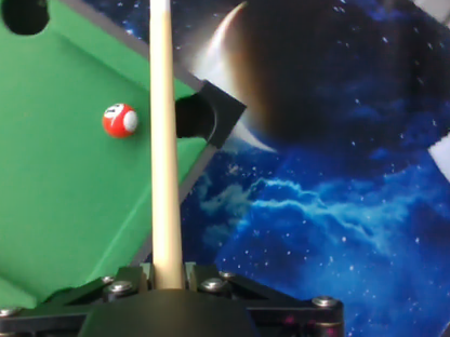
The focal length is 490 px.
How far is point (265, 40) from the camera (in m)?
0.428
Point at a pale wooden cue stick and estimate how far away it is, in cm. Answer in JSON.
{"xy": [169, 278], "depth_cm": 15.8}
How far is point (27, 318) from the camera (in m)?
0.118
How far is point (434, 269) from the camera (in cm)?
46.5
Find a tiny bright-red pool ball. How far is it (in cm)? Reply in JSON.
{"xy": [121, 120], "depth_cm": 34.2}
